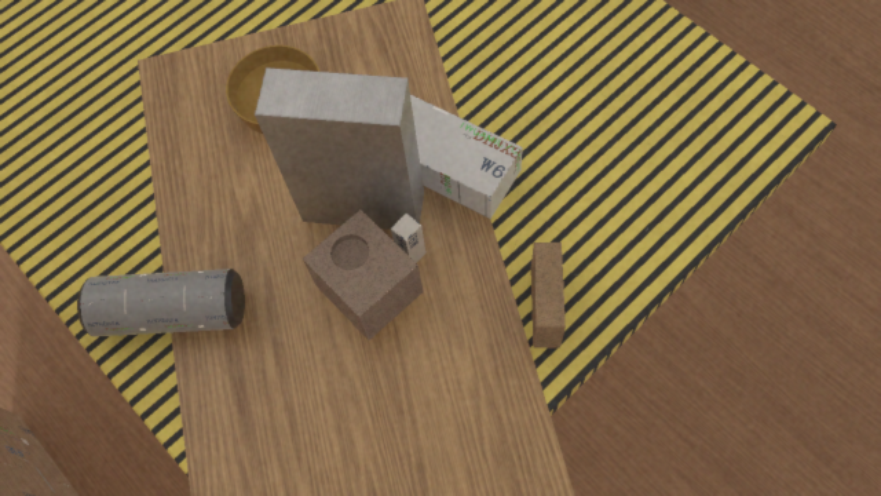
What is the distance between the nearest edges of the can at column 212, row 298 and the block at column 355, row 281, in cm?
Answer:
Approx. 6.4 centimetres.
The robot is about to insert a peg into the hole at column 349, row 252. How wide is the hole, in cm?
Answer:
Approx. 3.3 centimetres.
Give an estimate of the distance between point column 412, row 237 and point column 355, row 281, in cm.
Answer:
Approx. 6.4 centimetres.
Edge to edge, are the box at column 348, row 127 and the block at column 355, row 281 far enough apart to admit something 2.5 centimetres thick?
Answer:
No.
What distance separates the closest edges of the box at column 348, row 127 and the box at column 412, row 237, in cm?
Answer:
Approx. 1.0 centimetres.
